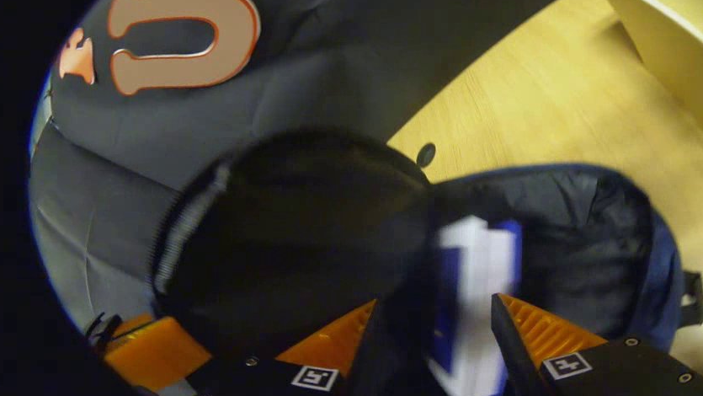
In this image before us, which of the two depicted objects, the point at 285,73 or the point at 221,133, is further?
the point at 221,133

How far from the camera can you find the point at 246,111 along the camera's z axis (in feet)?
1.633

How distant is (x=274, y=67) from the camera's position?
41.6cm

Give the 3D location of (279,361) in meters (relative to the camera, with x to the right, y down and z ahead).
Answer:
(-0.031, 0.065, 0.078)

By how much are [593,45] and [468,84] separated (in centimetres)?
25.6

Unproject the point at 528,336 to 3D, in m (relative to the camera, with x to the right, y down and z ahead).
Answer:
(0.067, 0.067, 0.080)

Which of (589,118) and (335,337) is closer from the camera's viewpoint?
(335,337)

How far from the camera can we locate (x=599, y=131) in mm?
198

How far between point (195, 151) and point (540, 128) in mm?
668

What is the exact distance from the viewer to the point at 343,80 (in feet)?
1.504

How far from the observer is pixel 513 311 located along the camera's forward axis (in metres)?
0.106

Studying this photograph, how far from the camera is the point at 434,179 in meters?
0.462

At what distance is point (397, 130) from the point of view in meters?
0.620

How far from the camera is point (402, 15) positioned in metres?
0.327

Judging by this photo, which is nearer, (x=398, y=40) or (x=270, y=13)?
(x=270, y=13)

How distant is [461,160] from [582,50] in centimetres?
28.5

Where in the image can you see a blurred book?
[471, 295]

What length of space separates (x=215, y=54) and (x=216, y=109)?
0.146 m
